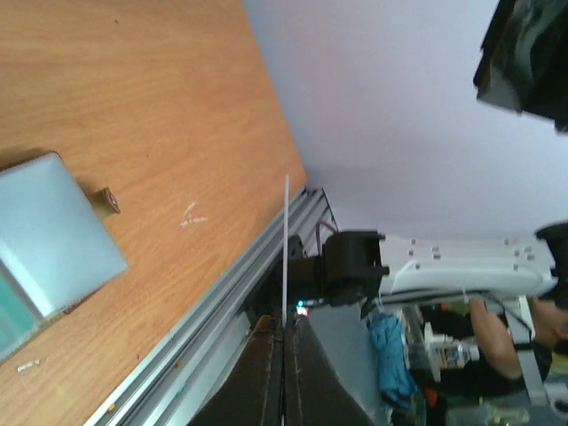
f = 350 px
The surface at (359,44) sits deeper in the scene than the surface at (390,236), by 7.6 inches.
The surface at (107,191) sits 10.3 inches from the camera.
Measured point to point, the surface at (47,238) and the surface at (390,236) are 14.1 inches apart.
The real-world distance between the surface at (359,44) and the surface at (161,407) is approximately 24.6 inches.
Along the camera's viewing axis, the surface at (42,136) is 10.0 inches out.
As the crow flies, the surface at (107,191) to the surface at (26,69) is 4.2 inches.
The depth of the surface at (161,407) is 11.4 inches.
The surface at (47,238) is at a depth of 8.8 inches.
